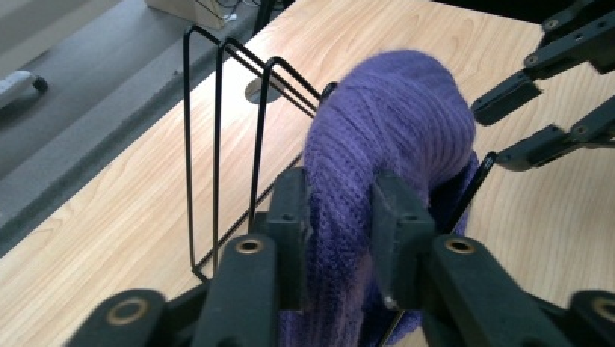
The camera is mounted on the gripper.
[request] From where this photo was taken, how far away is the hat at 393,109 in centimetres?
[reply] About 11.4 cm.
[request] Camera-to-spot at pixel 209,89 range in centimetres?
[reply] About 41.2 cm.
[request] What is the direct line distance between the spot at pixel 541,275 and the hat at 393,109 in centimetres?
[reply] About 22.1 cm.
[request] Give me the depth of the spot at pixel 233,17. Answer in centimetres.
[reply] About 157.6 cm.
[request] Measure how far the spot at pixel 225,202 and the spot at pixel 390,252 are from each other. Answer in centimetres.
[reply] About 25.9 cm.
[request] Need depth of the spot at pixel 225,202 from the camera. Answer in centimetres.
[reply] About 31.7 cm.
[request] Where along the depth axis is the spot at pixel 499,208, counting from the camera in centimetres?
[reply] About 27.8 cm.
[request] Find the depth of the spot at pixel 185,224. Answer in centimetres.
[reply] About 30.9 cm.
